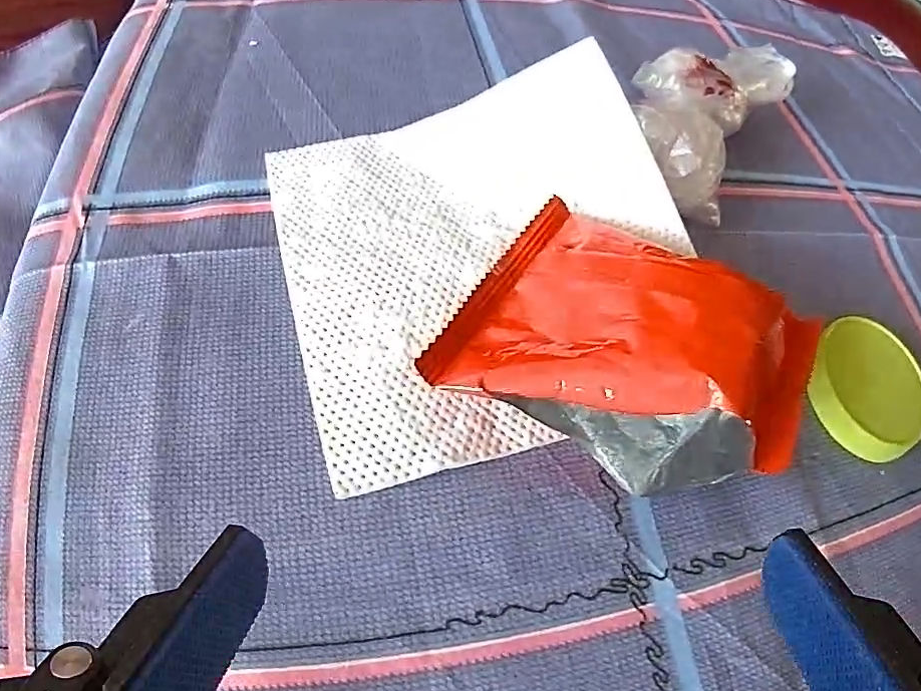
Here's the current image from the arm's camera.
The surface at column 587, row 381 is 2.7 cm above the table.
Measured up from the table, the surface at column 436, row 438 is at 0.0 cm.
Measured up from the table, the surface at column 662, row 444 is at 2.3 cm.
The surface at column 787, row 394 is 3.2 cm above the table.
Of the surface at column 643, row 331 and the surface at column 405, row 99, the surface at column 405, row 99 is lower.
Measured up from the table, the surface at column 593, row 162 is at 2.1 cm.
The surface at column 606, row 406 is 2.6 cm above the table.
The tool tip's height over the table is 2.7 cm.
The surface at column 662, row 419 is 3.0 cm above the table.
